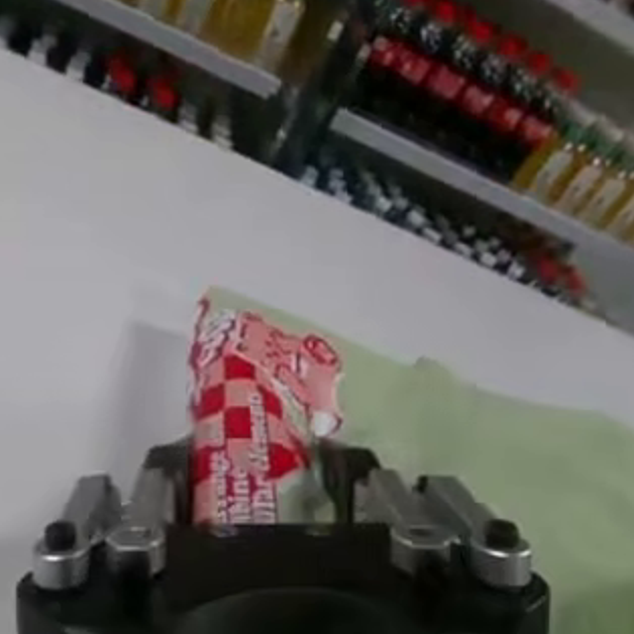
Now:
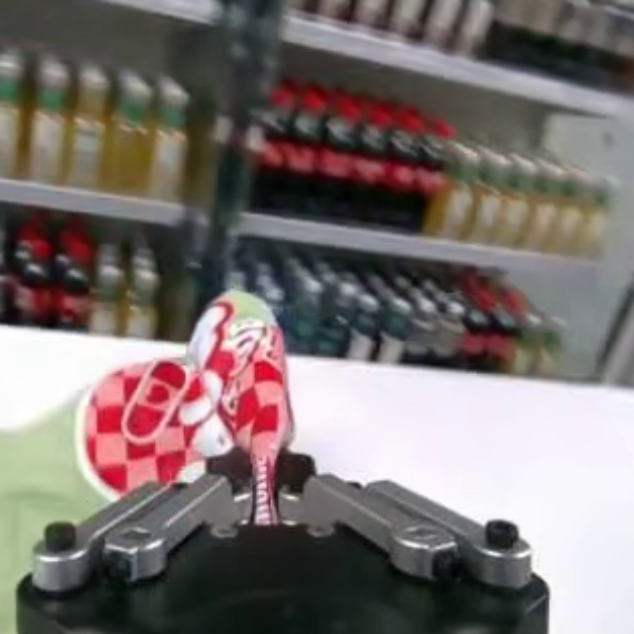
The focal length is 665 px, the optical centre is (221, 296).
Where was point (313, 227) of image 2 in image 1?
[406, 145]
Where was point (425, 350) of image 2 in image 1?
hidden
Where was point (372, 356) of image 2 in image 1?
hidden
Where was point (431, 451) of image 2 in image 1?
[512, 349]
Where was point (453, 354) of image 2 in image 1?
hidden
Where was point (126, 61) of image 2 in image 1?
out of view
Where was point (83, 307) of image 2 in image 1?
hidden
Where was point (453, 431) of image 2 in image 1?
[534, 341]
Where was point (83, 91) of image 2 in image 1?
out of view
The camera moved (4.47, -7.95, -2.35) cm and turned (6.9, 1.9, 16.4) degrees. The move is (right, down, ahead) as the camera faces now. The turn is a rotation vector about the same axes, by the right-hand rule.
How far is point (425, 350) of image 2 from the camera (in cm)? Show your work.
In image 1: hidden, so can't triangulate
Depth by eye ≈ 146.7 cm
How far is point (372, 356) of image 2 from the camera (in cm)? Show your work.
In image 1: hidden, so can't triangulate
Depth by eye ≈ 146.6 cm
